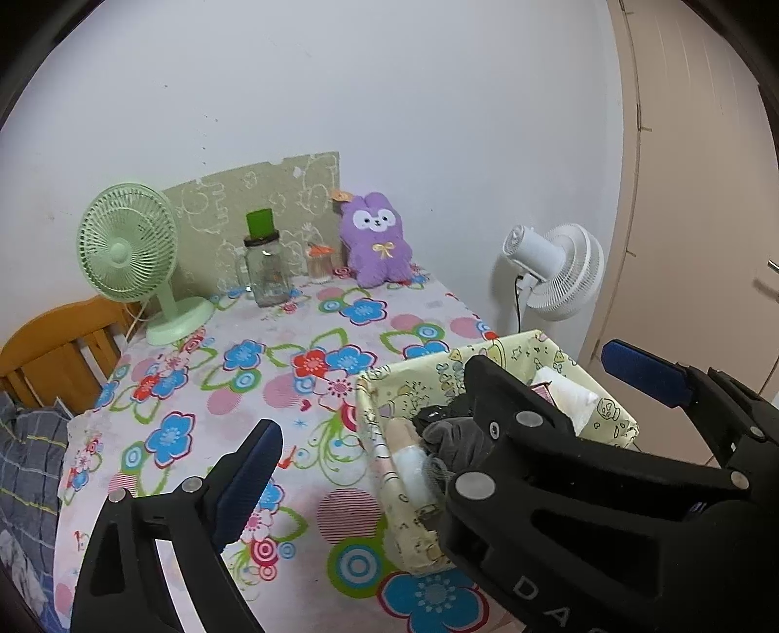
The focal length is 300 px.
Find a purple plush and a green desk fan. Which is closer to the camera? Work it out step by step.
Purple plush: at (371, 227), depth ≈ 59.0 cm
Green desk fan: at (141, 273), depth ≈ 36.3 cm
Comparison: 36.3 < 59.0
Closer to the camera: green desk fan
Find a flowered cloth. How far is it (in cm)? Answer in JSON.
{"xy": [315, 561], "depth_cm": 19.7}
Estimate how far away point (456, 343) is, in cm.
44.5
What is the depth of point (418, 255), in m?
0.778
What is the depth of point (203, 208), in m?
0.526
